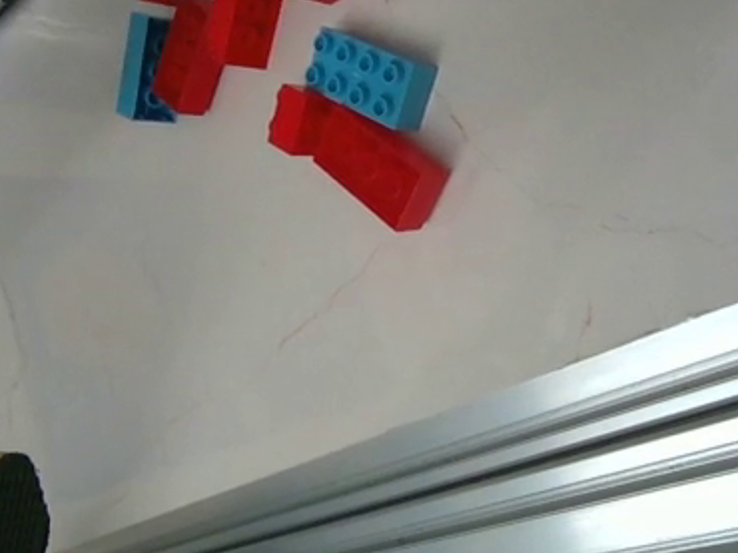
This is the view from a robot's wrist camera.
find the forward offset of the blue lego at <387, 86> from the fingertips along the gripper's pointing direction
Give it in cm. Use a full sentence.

Counting only the direction the gripper points, the blue lego at <387, 86> is ahead of the jaw tips by 27.8 centimeters.

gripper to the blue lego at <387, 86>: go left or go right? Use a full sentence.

In the photo, the blue lego at <387, 86> is found to the left of the gripper.

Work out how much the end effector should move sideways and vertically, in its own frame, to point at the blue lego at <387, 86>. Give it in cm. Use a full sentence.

In the tool frame, pointing the fingers straight at the blue lego at <387, 86> calls for a shift of 1.6 centimeters to the left and 3.8 centimeters down.

